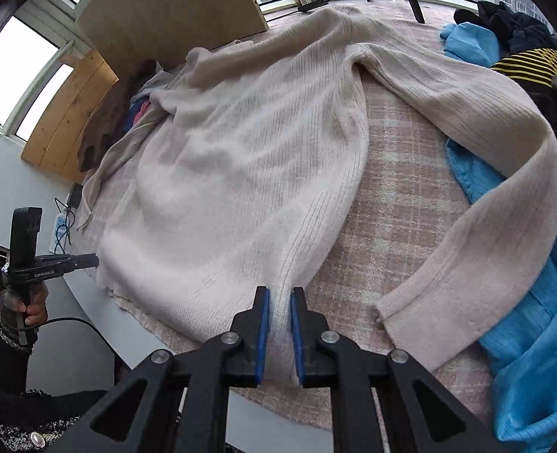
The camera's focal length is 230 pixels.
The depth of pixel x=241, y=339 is 7.6 cm.
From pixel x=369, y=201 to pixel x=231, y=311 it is 13.8 cm.
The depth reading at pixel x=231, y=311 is 16.7 cm.
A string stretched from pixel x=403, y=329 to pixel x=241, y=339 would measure 11.9 cm.
